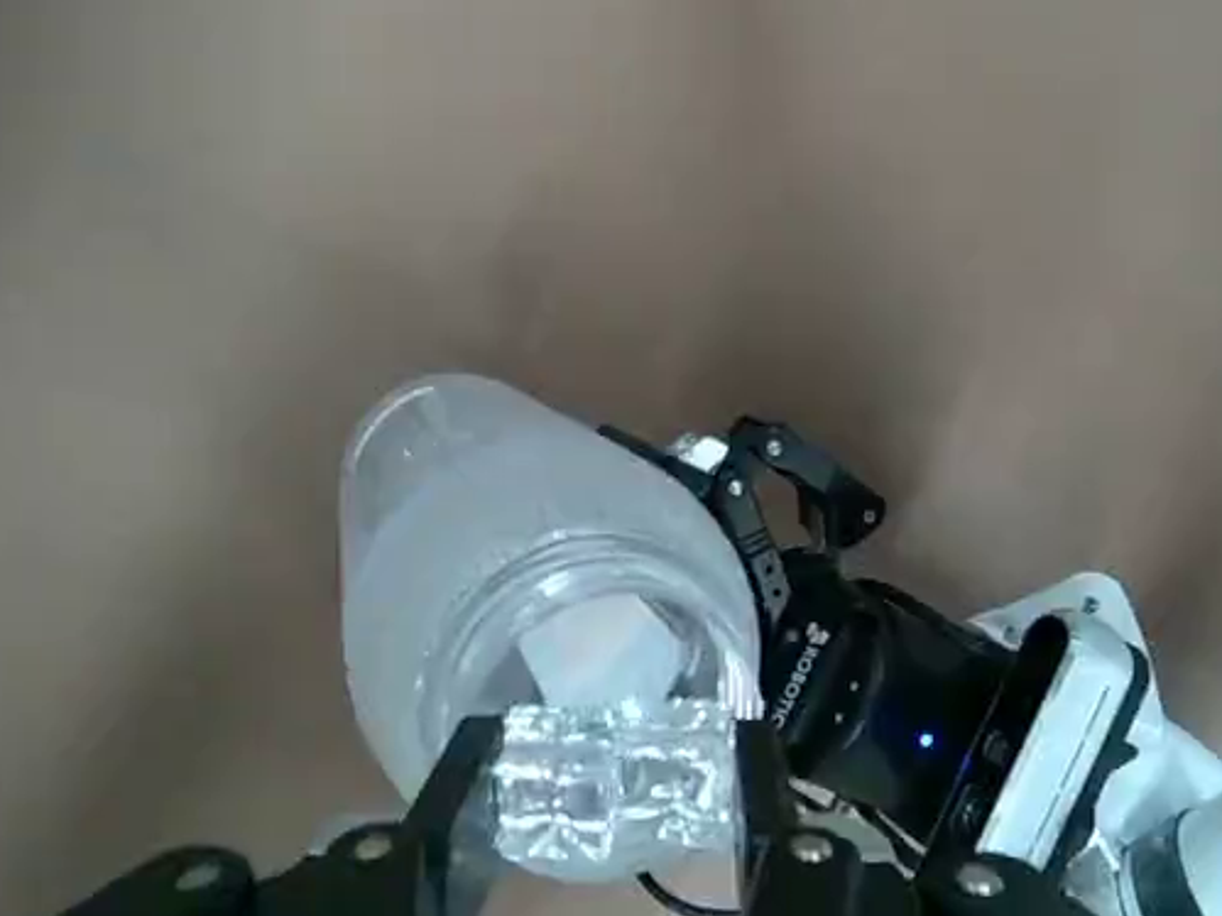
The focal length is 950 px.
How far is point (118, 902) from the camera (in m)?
0.098
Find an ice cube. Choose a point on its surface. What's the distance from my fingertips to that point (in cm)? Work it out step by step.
Where the fingertips would meet: pixel (622, 767), depth ~ 15.6 cm
Ice cube: pixel (618, 770), depth ~ 14.5 cm
Ahead = object depth - fingertip depth = 14.5 - 15.6 = -1.1 cm
Right of the fingertips ~ 0.0 cm
Down from the fingertips ~ -0.3 cm
Distance = sqrt(ahead**2 + right**2 + down**2) = sqrt((-1.1)**2 + 0.0**2 + (-0.3)**2) = 1.1 cm
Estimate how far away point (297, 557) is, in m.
0.374
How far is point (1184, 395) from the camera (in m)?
0.531
